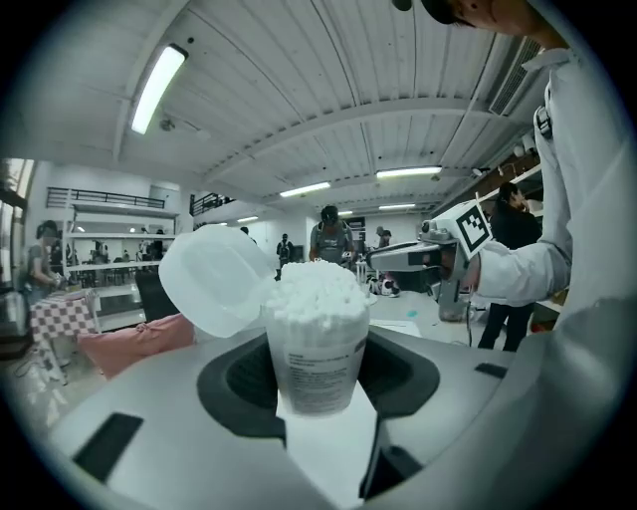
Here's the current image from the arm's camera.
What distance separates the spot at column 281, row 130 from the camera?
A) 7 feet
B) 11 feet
A
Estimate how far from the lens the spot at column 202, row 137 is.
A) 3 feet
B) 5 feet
B
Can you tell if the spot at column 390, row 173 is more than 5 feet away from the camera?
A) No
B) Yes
B
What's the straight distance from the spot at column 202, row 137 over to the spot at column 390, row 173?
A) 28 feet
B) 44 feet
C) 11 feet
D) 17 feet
C
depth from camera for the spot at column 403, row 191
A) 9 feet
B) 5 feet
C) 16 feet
C
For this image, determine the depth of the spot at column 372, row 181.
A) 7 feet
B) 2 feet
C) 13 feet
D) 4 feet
C
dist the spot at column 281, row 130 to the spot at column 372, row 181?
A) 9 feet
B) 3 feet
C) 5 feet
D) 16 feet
A
